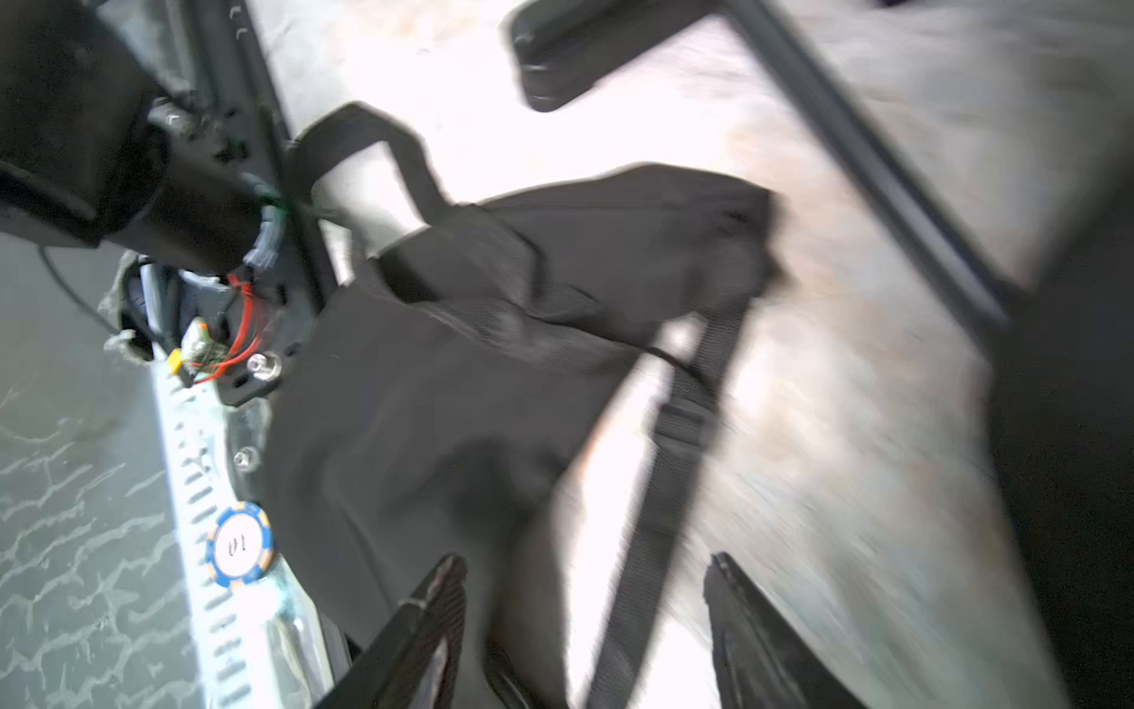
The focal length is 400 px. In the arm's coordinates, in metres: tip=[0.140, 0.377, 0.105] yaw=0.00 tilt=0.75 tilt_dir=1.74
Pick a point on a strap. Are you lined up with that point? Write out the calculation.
Strap: at (683, 426)
Spot straight below the gripper: (610, 526)
Offset right in the image ≈ 0.035 m
Offset up in the image ≈ 0.041 m
Image right, in the arm's axes = (cos(yaw), sin(yaw)) = (cos(0.00), sin(0.00)) = (1.000, 0.000)
Image up, in the arm's axes = (-sin(yaw), cos(yaw)) = (0.000, 1.000)
Move = offset right · image right + offset up · image up = 0.035 · (1.000, 0.000) + 0.041 · (0.000, 1.000) = (0.035, 0.041) m
New position = tip + move = (0.140, 0.377) + (0.035, 0.041) = (0.175, 0.418) m
Distance to move = √(0.035² + 0.041²) = 0.054 m
Lined up (within 0.02 m)? 0.054 ≥ 0.02, so no
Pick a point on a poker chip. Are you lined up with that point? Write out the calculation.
Poker chip: at (238, 542)
Spot straight below the gripper: (610, 526)
Offset right in the image ≈ -0.191 m
Offset up in the image ≈ -0.012 m
Image right, in the arm's axes = (cos(yaw), sin(yaw)) = (cos(0.00), sin(0.00)) = (1.000, 0.000)
Image up, in the arm's axes = (-sin(yaw), cos(yaw)) = (0.000, 1.000)
Move = offset right · image right + offset up · image up = -0.191 · (1.000, 0.000) + (-0.012) · (0.000, 1.000) = (-0.191, -0.012) m
New position = tip + move = (0.140, 0.377) + (-0.191, -0.012) = (-0.051, 0.365) m
Distance to move = √((-0.191)² + (-0.012)²) = 0.191 m
Lined up (within 0.02 m)? 0.191 ≥ 0.02, so no
